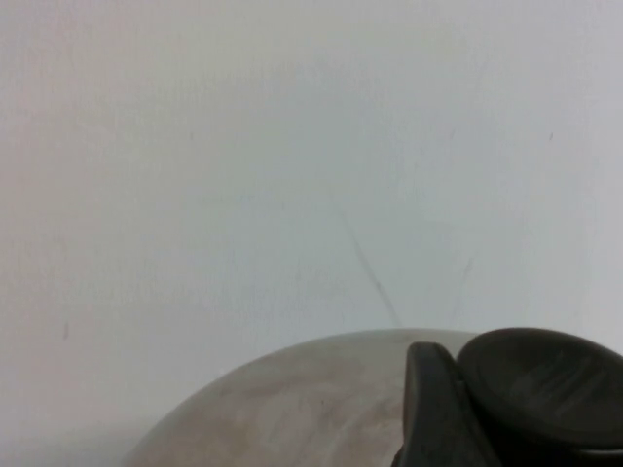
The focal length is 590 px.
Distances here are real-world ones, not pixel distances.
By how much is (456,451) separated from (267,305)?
244 millimetres

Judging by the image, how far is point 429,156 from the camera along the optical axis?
1.119ft

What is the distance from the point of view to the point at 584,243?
43.0 centimetres

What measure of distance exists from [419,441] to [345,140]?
24.4 cm

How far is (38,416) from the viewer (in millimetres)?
275

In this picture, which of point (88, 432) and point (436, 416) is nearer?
point (436, 416)

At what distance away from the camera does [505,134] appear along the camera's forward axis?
0.362 metres

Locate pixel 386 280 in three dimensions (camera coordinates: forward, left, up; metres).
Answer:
(0.349, -0.047, -0.023)

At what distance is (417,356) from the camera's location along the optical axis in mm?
105

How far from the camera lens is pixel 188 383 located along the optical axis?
12.08 inches

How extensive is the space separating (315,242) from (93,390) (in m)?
0.132

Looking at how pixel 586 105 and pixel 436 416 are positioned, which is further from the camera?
pixel 586 105

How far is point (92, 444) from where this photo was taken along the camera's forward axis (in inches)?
11.47

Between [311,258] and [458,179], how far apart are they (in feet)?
0.356

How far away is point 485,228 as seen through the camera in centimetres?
38.0

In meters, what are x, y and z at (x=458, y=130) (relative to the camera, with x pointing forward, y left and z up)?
(0.346, -0.088, 0.065)
